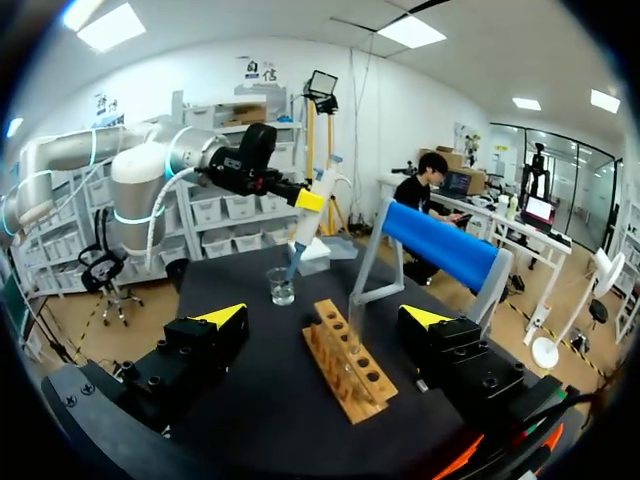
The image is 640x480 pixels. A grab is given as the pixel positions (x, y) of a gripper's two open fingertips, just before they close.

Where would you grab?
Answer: [[344, 315], [367, 311]]

